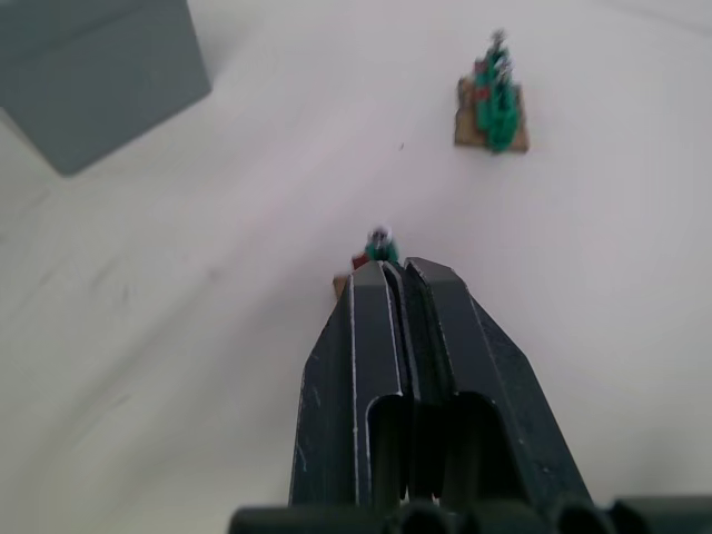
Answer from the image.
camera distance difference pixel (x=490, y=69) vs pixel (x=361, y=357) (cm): 9
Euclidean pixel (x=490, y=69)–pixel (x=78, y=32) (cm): 14
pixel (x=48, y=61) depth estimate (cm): 13
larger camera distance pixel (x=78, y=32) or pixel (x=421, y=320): pixel (x=78, y=32)
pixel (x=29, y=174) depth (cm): 15
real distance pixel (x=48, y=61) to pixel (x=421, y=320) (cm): 14
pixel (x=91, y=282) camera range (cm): 13
